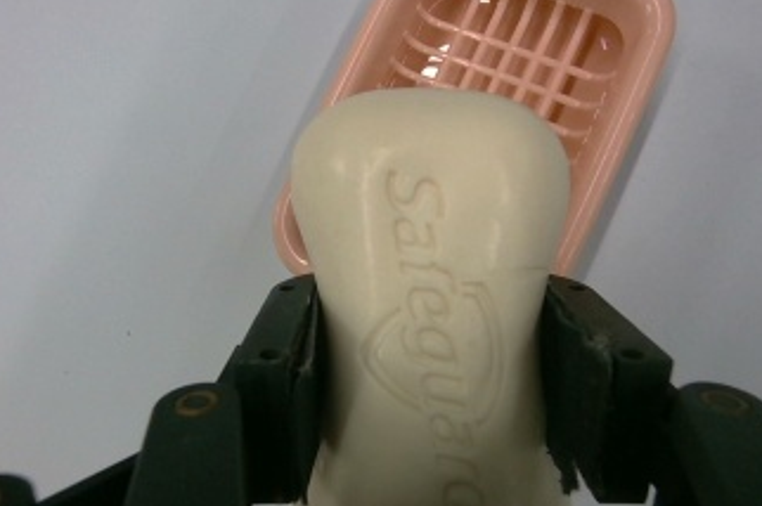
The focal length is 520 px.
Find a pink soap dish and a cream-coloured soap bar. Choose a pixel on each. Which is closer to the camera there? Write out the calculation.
Pink soap dish: pixel (562, 50), depth ~ 16.6 cm
Cream-coloured soap bar: pixel (429, 166), depth ~ 8.1 cm
Depths: 8.1 < 16.6
Closer to the camera: cream-coloured soap bar
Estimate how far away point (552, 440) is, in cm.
8.7
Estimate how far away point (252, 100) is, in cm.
19.7
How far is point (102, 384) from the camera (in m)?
0.192
